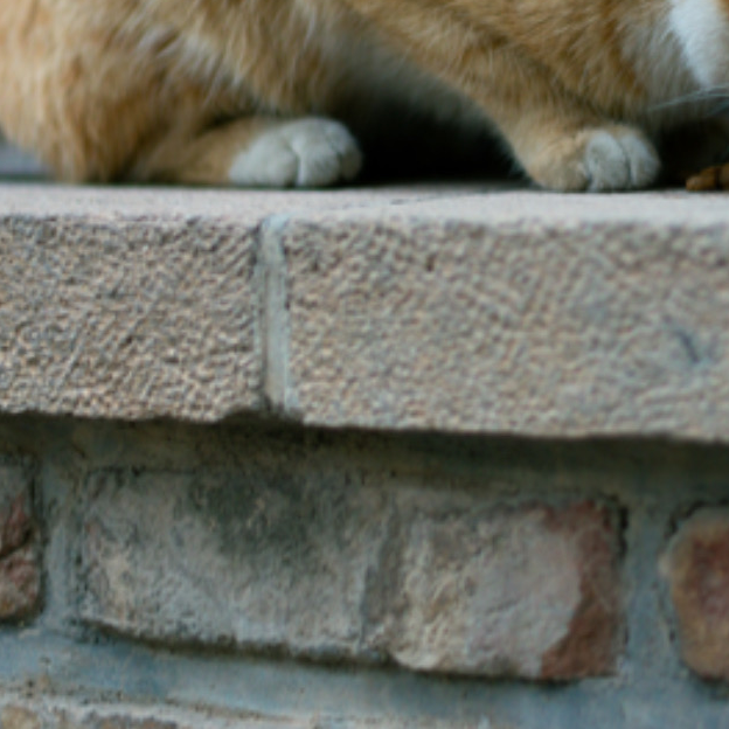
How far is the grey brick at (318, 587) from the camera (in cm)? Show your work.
Edges: (78, 549), (621, 594)
Physical size: about 19.9 cm
Size in pixels = sqrt((621 - 78)^2 + (594 - 549)^2) = 545 px
Focal length: about 5540 px
Distance from the camera = focal length * physical size / size in pixels = 5540 * 19.9 / 545 = 202.3 cm
